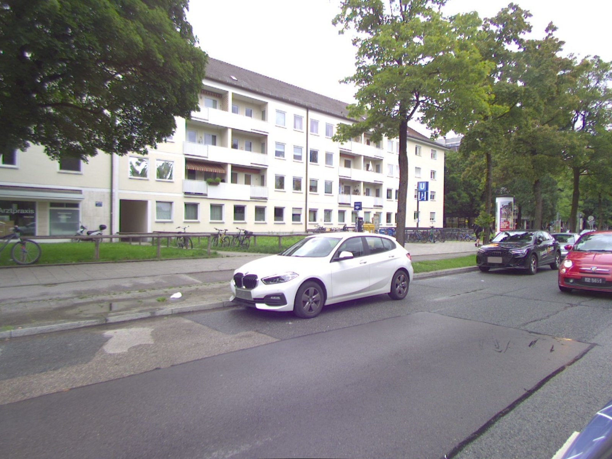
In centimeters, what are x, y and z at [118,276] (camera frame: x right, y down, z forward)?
(-467, 113, 945)

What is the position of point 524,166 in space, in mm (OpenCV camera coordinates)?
(11813, -3297, 20563)

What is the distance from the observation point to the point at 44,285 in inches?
327

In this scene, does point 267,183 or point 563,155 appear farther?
point 267,183

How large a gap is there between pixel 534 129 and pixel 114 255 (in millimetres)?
18277

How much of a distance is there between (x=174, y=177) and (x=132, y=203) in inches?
168

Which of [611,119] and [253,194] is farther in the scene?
[253,194]

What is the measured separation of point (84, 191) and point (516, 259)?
81.6ft

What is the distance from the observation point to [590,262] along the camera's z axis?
28.7 feet

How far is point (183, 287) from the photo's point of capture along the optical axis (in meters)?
8.71

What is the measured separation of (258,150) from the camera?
116 feet

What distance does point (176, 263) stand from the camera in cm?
1223

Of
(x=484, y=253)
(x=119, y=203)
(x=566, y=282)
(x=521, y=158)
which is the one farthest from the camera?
(x=119, y=203)

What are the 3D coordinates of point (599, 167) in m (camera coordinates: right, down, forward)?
(20.97, -4.23, 27.16)

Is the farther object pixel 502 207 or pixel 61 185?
pixel 502 207

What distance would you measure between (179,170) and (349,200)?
19654 millimetres

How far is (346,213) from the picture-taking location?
138 ft

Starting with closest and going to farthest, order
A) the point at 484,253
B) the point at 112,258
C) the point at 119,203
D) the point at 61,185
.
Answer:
the point at 112,258
the point at 484,253
the point at 61,185
the point at 119,203

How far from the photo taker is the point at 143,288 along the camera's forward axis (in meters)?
8.51

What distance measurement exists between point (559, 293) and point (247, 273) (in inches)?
284

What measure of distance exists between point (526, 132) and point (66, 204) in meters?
30.2

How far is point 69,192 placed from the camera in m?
23.4

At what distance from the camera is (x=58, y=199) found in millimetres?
23727
